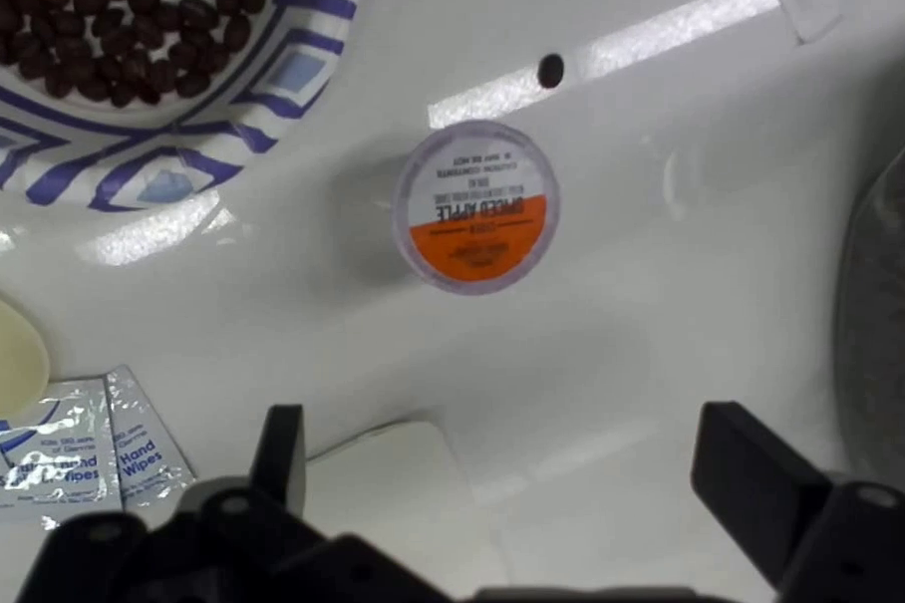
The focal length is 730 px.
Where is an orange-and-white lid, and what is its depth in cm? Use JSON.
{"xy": [477, 193], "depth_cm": 20.9}
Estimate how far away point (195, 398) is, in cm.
26.4
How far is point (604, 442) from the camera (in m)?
0.29
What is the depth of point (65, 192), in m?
0.20
